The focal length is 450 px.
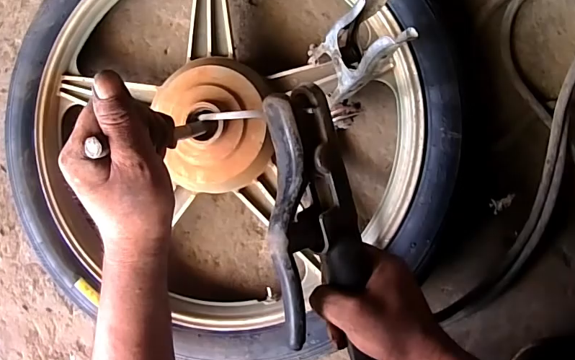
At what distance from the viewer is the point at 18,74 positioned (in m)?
0.50

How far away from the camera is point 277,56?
1.750 feet

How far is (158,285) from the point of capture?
30.8 centimetres

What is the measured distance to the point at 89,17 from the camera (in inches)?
19.65

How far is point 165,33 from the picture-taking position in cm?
55.1

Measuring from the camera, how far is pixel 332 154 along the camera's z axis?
336 millimetres

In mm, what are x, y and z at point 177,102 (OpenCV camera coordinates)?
(-121, -84, 472)

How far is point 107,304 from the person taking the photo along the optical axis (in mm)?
297

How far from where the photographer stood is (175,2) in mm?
544

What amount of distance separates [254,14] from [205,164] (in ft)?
0.67

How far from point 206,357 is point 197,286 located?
10.5cm

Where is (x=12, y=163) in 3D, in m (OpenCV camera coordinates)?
(-0.365, -0.017, 0.506)

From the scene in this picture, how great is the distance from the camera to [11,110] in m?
0.50

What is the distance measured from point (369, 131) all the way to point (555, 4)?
1.085 ft

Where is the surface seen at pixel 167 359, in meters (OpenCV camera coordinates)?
(-0.096, 0.143, 0.323)

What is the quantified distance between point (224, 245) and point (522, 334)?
1.436ft
